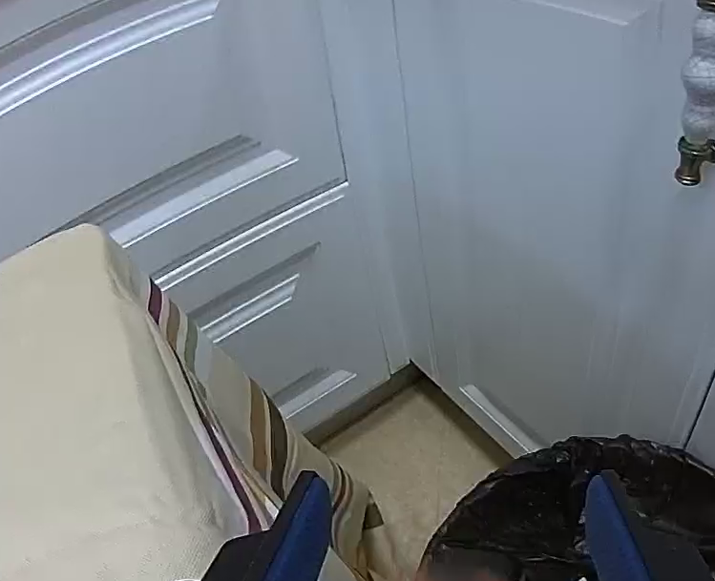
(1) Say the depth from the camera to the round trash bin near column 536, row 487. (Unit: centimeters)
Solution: 39.6 cm.
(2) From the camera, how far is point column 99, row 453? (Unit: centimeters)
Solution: 18.5 cm.
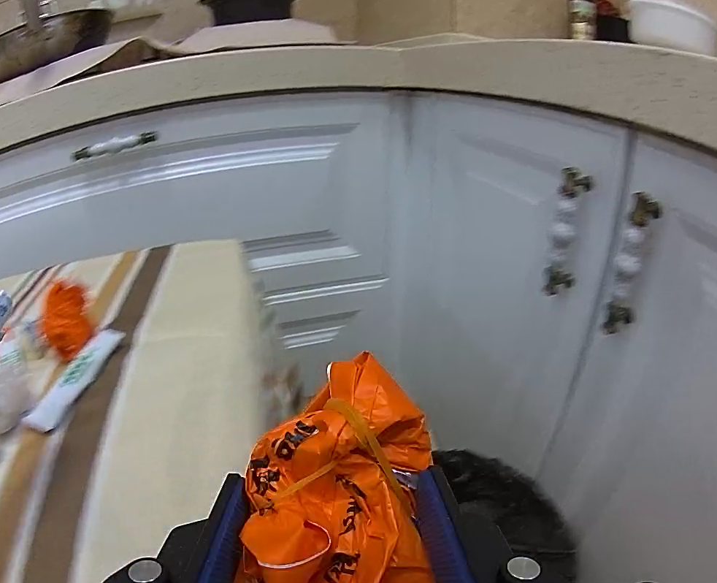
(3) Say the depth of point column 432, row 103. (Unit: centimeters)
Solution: 59.0 cm.
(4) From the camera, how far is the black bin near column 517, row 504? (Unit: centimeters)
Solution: 45.1 cm.
